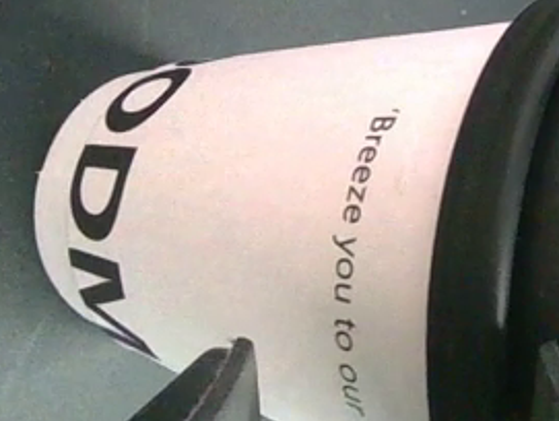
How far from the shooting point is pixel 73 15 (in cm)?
17.4

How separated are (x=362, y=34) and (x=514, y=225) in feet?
0.541

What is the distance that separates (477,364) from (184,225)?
57 mm

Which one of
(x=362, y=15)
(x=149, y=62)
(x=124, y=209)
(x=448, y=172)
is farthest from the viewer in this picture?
(x=362, y=15)

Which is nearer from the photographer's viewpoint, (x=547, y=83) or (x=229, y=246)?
(x=547, y=83)

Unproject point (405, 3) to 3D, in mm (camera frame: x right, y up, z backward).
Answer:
(42, 70, -265)

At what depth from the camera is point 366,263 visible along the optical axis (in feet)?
0.354

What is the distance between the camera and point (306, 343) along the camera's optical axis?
0.118m

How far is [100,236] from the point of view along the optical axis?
0.154m

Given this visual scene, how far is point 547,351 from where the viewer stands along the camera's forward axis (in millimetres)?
89

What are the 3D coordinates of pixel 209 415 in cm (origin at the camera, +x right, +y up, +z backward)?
(-0.6, -1.8, -7.8)

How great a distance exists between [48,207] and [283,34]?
0.280 ft

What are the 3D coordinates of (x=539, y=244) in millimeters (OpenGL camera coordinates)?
(31, -4, -96)

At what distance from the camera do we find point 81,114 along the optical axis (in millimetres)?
173

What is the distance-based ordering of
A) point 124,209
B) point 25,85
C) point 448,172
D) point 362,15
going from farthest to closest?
point 362,15 → point 25,85 → point 124,209 → point 448,172

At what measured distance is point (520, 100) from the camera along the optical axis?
0.319 feet

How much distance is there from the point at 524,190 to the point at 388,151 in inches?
0.79

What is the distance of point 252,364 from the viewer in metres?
0.096

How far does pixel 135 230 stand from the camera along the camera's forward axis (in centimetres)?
14.5

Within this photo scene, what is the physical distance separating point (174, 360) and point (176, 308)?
0.015 meters

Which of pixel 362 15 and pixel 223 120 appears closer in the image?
pixel 223 120

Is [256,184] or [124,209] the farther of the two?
[124,209]
